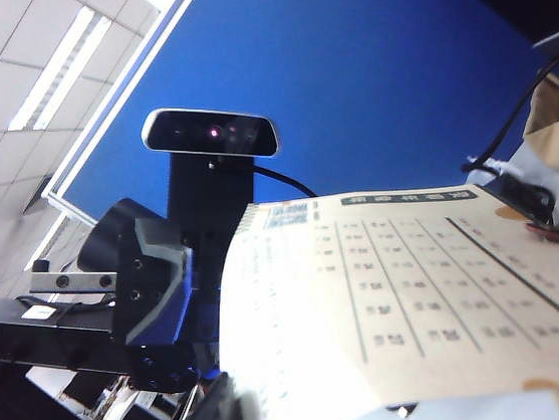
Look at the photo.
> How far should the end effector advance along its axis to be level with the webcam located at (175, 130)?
17 cm
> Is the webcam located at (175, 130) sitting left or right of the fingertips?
left
